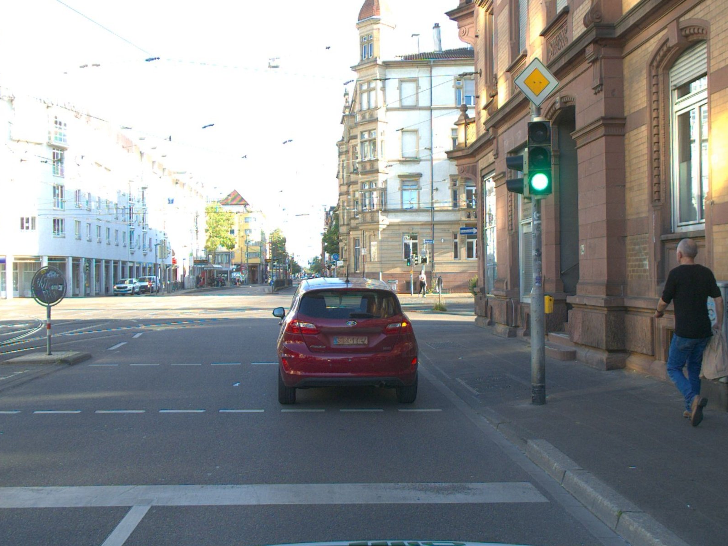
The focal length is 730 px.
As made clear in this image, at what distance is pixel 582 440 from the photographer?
255 inches

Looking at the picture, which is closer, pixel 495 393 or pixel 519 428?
pixel 519 428

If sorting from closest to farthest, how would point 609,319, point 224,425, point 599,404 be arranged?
point 224,425 → point 599,404 → point 609,319

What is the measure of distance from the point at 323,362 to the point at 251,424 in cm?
101

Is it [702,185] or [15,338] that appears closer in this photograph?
[702,185]

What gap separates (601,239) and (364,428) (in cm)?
523

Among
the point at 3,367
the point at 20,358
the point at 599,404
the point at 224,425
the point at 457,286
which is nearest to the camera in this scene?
the point at 224,425

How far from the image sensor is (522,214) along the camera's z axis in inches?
633

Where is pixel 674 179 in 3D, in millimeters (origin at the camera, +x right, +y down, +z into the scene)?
(4176, -1205, 9854)

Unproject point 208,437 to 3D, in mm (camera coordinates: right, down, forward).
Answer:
(-1487, 1496, 7029)

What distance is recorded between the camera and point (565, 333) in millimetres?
13084

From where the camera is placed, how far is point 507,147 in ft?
53.2

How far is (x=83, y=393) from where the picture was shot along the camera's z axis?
958cm

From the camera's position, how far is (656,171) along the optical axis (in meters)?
9.99

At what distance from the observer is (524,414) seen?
7.99m

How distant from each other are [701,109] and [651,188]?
4.02ft

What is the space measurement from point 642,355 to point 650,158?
2642 mm

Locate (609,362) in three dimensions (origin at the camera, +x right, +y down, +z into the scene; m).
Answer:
(3.56, 1.24, 10.66)

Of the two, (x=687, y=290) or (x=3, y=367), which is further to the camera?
(x=3, y=367)

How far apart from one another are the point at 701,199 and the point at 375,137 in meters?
50.4

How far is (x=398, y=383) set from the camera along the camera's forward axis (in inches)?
322

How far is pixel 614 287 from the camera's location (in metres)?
10.7

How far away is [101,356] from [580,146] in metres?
9.14
